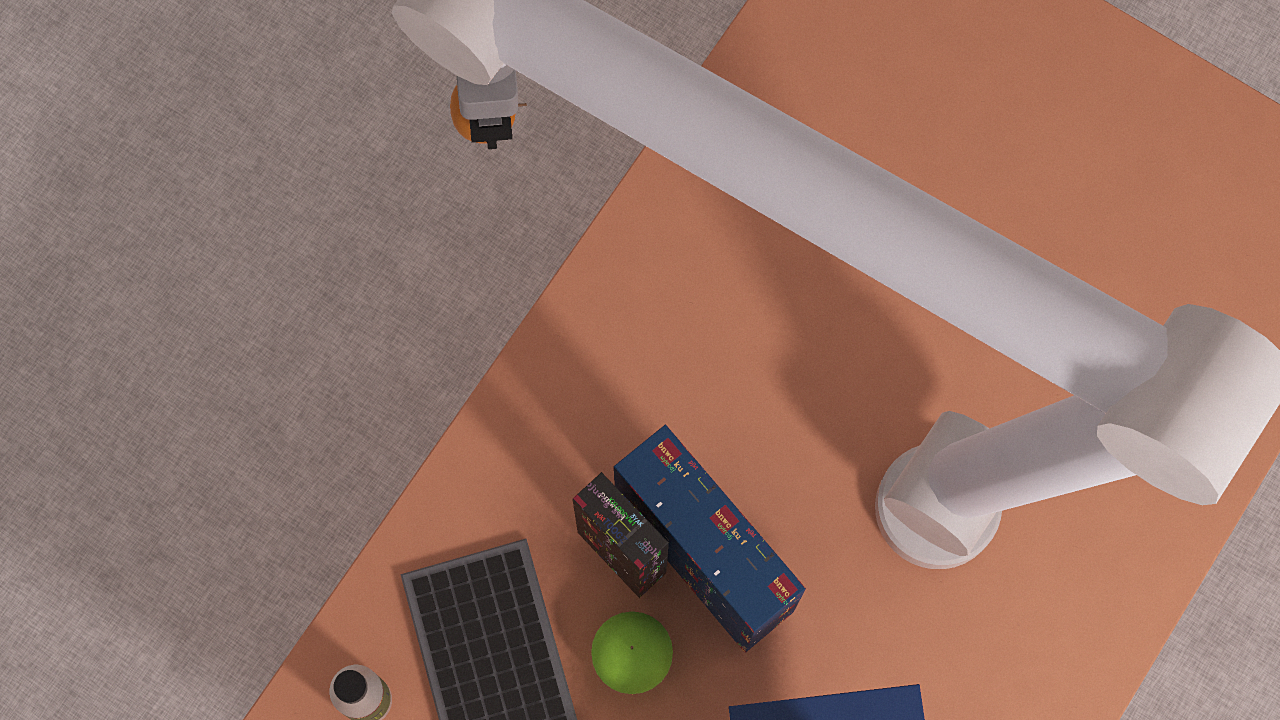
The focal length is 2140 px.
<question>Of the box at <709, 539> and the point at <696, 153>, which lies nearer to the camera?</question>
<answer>point at <696, 153></answer>
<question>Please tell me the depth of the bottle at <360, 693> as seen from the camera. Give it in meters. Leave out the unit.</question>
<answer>1.98</answer>
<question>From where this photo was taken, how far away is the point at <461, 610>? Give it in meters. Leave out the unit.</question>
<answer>2.12</answer>
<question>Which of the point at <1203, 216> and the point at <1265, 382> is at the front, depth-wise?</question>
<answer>point at <1265, 382></answer>
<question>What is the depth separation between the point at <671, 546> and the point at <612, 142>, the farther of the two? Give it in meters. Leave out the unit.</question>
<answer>0.87</answer>
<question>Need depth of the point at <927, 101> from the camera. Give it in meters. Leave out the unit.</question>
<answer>2.27</answer>
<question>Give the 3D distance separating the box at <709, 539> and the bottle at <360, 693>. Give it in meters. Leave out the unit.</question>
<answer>0.35</answer>
